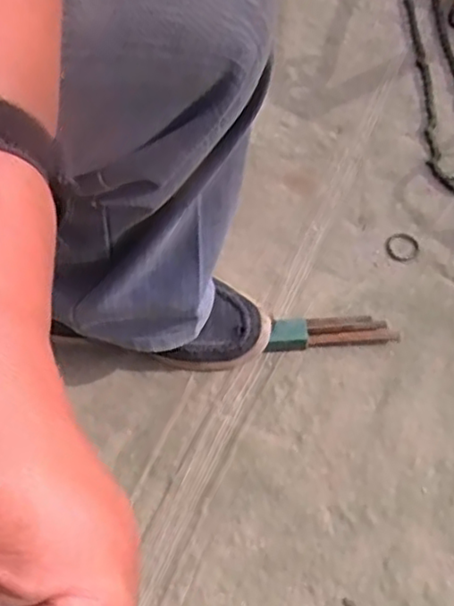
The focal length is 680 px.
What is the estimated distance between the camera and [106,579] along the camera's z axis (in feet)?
0.56

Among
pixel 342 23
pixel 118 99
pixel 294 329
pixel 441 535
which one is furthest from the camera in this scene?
pixel 342 23

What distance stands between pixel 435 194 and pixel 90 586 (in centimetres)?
70.6

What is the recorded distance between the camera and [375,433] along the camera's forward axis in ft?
2.21

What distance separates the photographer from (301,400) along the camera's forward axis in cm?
70.0

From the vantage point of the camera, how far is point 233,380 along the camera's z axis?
70.9 centimetres

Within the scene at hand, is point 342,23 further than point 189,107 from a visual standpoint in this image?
Yes

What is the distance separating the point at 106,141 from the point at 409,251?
1.573ft

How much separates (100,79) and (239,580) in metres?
0.47

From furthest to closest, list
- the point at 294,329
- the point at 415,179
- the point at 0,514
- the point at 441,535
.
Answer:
the point at 415,179
the point at 294,329
the point at 441,535
the point at 0,514

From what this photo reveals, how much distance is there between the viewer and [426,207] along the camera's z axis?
77.7 centimetres

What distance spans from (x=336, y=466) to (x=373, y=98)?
45.9 cm

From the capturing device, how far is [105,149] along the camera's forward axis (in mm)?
371

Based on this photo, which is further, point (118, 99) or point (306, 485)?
point (306, 485)

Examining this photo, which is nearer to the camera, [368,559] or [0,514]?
[0,514]

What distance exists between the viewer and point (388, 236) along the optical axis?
77.2 cm

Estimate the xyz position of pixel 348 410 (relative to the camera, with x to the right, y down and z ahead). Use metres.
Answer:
(0.125, 0.110, 0.683)

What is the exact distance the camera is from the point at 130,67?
0.33 meters

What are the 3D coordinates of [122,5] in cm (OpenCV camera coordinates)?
(-4.6, -13.2, 31.3)

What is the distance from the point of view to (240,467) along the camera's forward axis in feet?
2.16

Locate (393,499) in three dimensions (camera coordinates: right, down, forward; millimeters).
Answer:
(163, 192, 646)

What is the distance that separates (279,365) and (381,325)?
117 millimetres

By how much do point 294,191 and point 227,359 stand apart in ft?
0.80
